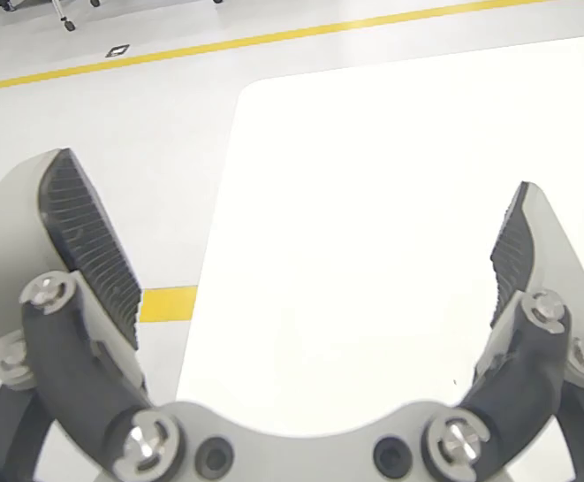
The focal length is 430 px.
which is deeper the spot at pixel (400, 13) or the spot at pixel (79, 425)
Answer in a sentence. The spot at pixel (400, 13) lies farther out.
The spot at pixel (109, 181) farther than the spot at pixel (358, 444) by, in centimetres? Tell me briefly. By about 147 cm.
which one is more distant the spot at pixel (232, 0) or the spot at pixel (297, 429)
Answer in a sentence. The spot at pixel (232, 0) lies farther out.
what depth is the spot at pixel (70, 359) at
(in centimetres) Tell me briefly. About 8 cm.
distance from the spot at pixel (79, 425) to the spot at pixel (358, 444), in centimetres? Tell me briefly. Roughly 4 cm in a straight line.
